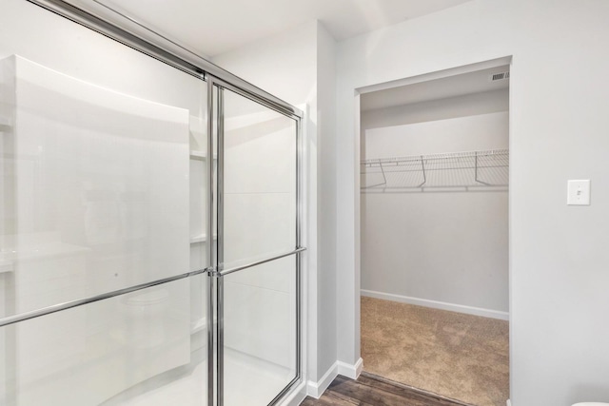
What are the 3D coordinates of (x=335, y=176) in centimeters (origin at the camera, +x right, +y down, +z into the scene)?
(22, -19, 215)

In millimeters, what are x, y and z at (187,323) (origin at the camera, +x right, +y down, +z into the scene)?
(-546, 566, 1395)

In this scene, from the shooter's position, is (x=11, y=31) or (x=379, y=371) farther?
(x=379, y=371)

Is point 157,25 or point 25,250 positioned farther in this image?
point 157,25

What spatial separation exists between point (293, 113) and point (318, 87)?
10.1 inches

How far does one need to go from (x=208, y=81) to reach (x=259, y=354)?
147cm

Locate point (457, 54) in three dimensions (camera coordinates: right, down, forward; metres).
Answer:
(0.91, -0.89, 1.78)

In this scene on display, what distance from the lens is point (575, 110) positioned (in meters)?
1.50

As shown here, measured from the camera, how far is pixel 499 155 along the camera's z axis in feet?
10.1

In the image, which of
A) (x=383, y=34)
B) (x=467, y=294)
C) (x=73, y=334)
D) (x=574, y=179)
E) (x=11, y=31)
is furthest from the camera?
(x=467, y=294)

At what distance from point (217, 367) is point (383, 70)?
2.00 m

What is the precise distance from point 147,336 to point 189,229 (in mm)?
528

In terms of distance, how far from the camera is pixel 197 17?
1.92 metres

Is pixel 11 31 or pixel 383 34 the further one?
pixel 383 34

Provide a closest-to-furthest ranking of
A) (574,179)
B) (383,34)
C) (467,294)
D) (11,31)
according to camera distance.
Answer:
1. (11,31)
2. (574,179)
3. (383,34)
4. (467,294)

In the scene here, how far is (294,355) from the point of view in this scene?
6.27 ft

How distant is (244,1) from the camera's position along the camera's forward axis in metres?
1.76

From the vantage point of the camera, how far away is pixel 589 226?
1484mm

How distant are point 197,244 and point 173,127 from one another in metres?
0.54

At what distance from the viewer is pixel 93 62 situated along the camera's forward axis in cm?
108

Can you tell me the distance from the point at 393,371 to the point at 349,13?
8.11ft

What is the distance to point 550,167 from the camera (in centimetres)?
155

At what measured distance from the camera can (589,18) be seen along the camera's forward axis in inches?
58.1
